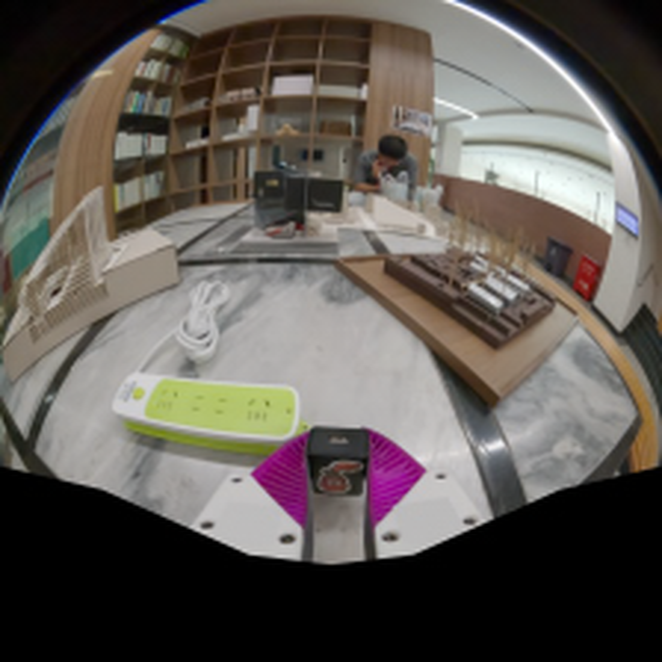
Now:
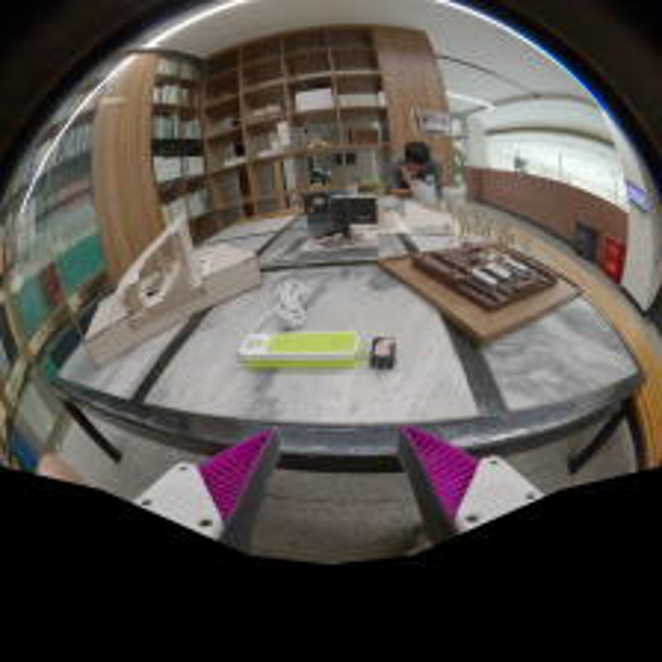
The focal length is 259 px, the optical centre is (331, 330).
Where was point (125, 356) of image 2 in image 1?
[29, 373]
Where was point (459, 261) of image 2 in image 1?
[451, 271]
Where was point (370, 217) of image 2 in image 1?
[333, 204]
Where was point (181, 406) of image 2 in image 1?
[62, 471]
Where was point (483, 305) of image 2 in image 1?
[487, 339]
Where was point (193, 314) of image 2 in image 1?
[93, 322]
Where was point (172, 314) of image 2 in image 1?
[72, 321]
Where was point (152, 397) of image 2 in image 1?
[39, 446]
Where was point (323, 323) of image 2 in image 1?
[246, 356]
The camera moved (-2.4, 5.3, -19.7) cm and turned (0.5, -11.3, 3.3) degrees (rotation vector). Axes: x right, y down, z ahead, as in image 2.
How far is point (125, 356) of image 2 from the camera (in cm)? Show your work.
Match in image 1: (29, 373)
Lens distortion: too large to triangulate
Depth: about 48.6 cm
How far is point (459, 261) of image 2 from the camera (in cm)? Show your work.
Match in image 1: (451, 271)
Lens distortion: too large to triangulate
Depth: about 63.1 cm
